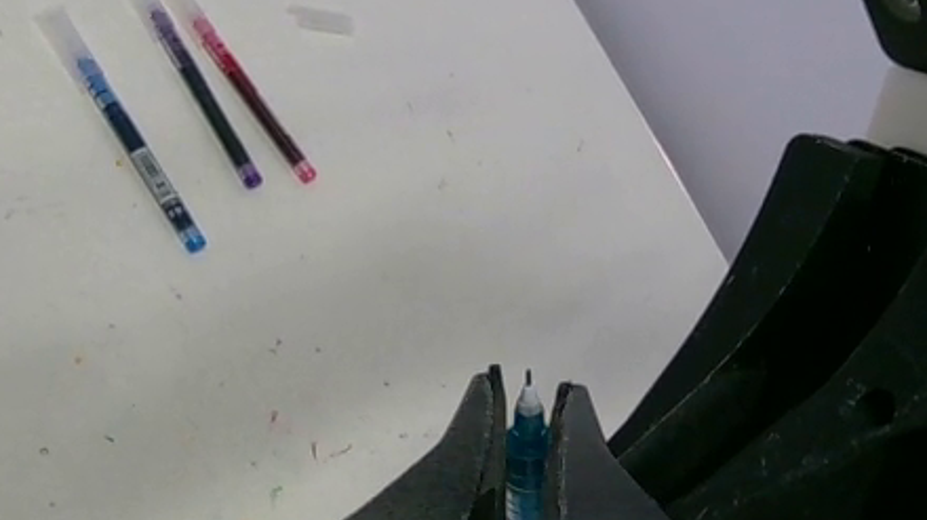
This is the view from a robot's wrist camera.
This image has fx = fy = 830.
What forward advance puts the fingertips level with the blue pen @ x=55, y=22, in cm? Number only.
29

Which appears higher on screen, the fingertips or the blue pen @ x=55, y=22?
the blue pen @ x=55, y=22

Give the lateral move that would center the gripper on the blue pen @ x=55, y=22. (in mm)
left by 266

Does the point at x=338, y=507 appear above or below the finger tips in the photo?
below

